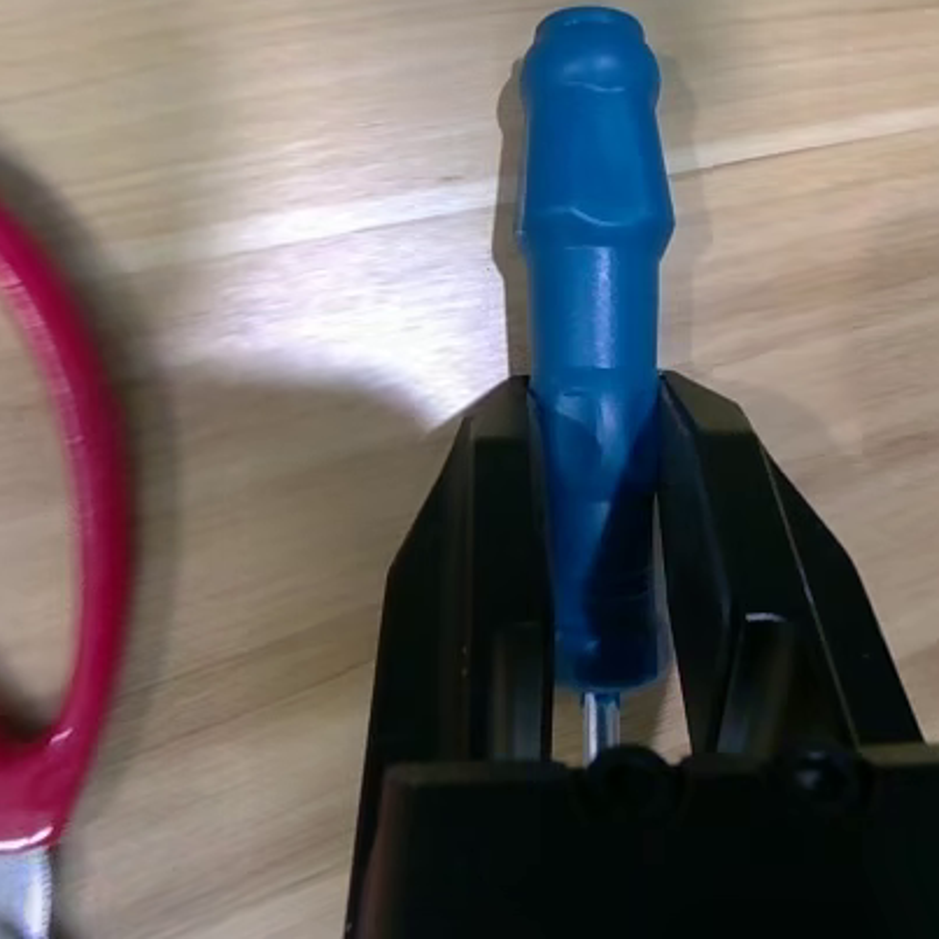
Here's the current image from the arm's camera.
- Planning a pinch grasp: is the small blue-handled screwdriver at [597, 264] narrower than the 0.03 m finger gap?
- yes
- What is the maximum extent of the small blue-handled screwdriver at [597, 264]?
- approx. 0.092 m
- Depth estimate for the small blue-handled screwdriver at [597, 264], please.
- approx. 0.117 m
